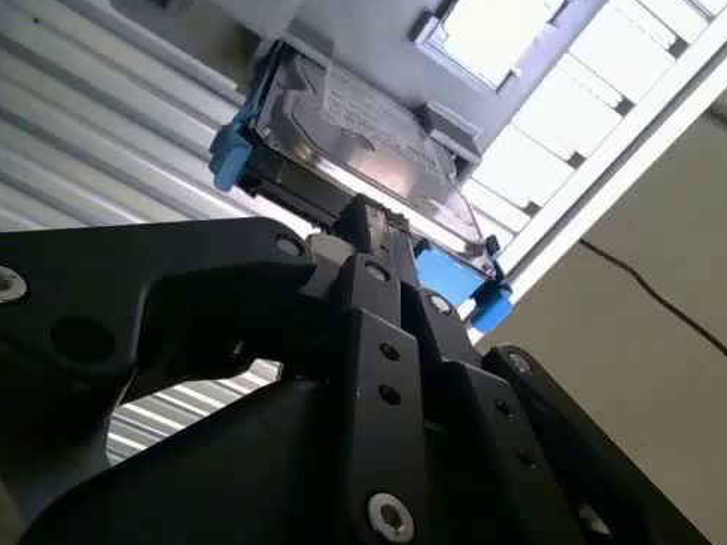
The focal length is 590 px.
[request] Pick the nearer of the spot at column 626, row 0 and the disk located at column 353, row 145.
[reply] The disk located at column 353, row 145, I think.
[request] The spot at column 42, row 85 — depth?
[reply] Maybe 31.9 cm.
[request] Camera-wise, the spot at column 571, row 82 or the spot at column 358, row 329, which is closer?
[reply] The spot at column 358, row 329 is in front.
